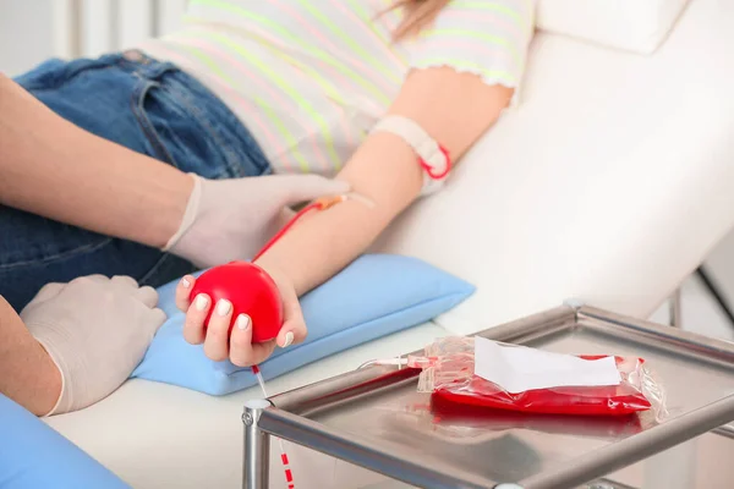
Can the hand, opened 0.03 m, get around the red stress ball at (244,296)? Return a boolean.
False
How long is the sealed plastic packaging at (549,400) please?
0.20 m
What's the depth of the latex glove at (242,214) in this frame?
1.54 m
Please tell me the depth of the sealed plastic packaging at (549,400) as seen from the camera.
1.21 m
